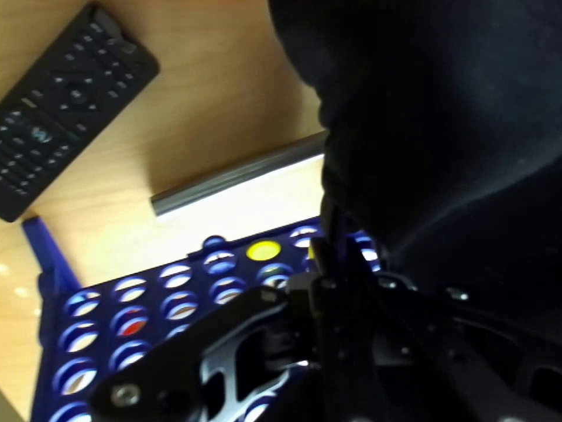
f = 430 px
Input: Please tell me the depth of the point at [2, 187] as seen from the camera. Measure in m. Digits only.
Output: 0.294
Input: How far does the camera sit from the point at [50, 248] in m? Digits only.
Output: 0.342
Input: Work out how far the point at [7, 55] is from the camera's viewpoint. Measure in m. Digits only.
Output: 0.280
Input: Give me the depth of the point at [279, 161]. Measure in m. Digits only.
Output: 0.383
Input: In this picture, how far from the camera is the point at [276, 126] in m? Digits only.
Output: 0.372
